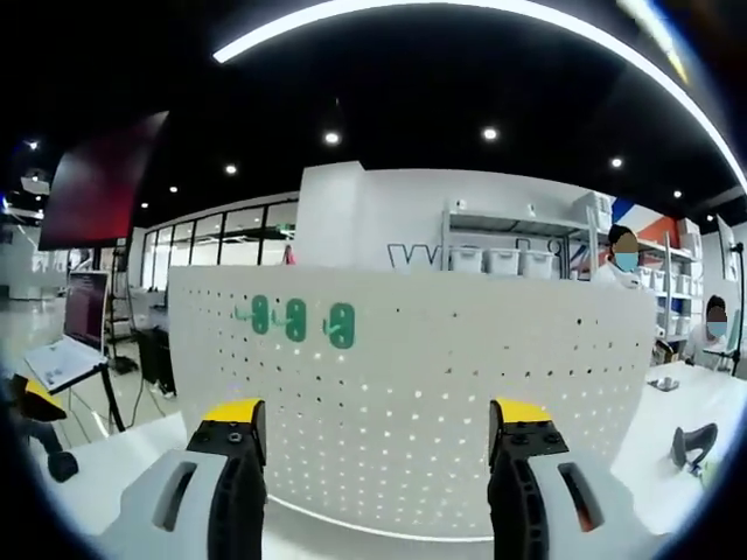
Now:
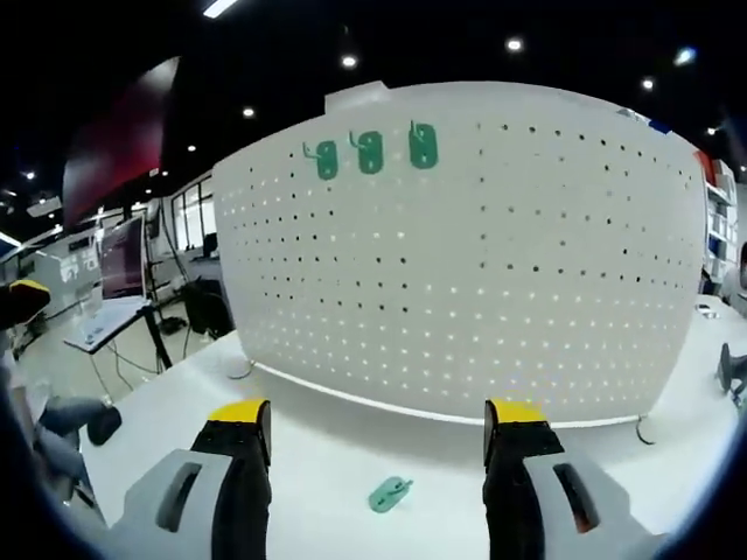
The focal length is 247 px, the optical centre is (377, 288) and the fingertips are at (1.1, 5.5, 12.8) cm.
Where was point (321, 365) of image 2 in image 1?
[279, 473]
